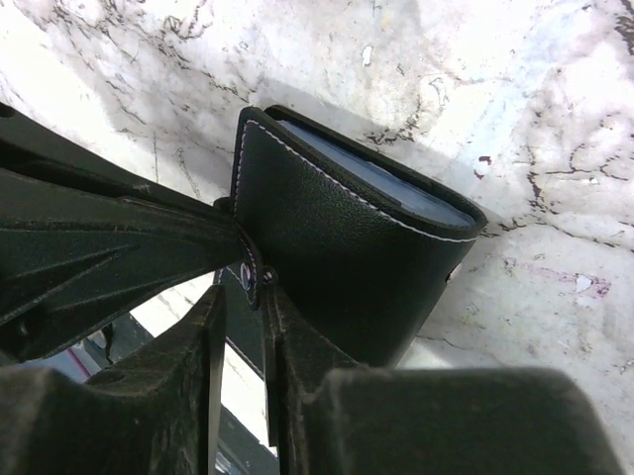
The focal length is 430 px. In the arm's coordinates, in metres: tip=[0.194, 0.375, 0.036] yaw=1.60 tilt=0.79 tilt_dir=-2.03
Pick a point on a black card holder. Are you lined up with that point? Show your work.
Black card holder: at (360, 232)
Where the gripper would land if lowered straight down: (246, 293)
Gap right in the picture: about 0.038 m
Gap up in the picture: about 0.038 m
Picture right, in the arm's axes = (cos(yaw), sin(yaw)) = (cos(1.60), sin(1.60)) = (-0.029, 1.000)
Picture up, in the arm's axes = (-sin(yaw), cos(yaw)) = (-1.000, -0.029)
Move = gap right * picture right + gap up * picture up = 0.038 * (-0.029, 1.000) + 0.038 * (-1.000, -0.029) = (-0.039, 0.037) m
Goal = tip + move = (0.194, 0.375) + (-0.039, 0.037) = (0.155, 0.412) m
Distance to move = sqrt((-0.039)^2 + 0.037^2) = 0.054 m
Lined up (within 0.02 m)? 0.054 >= 0.02, so no
